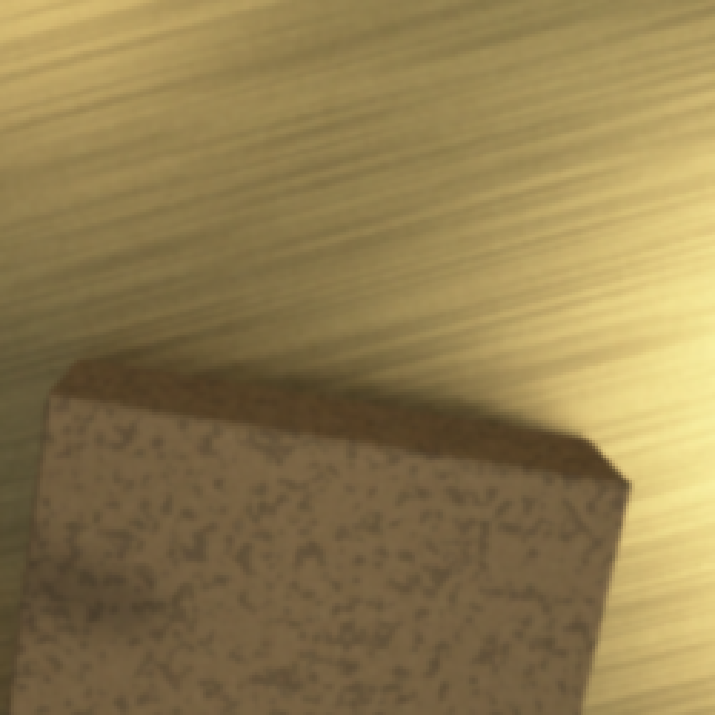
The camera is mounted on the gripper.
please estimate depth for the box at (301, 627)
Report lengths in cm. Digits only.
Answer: 17.2
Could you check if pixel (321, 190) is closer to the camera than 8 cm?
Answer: No
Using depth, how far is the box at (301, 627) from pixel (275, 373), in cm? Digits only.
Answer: 4.3
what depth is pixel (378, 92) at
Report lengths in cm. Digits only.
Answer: 18.4
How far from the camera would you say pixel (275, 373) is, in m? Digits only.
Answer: 0.193
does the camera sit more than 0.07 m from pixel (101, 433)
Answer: Yes
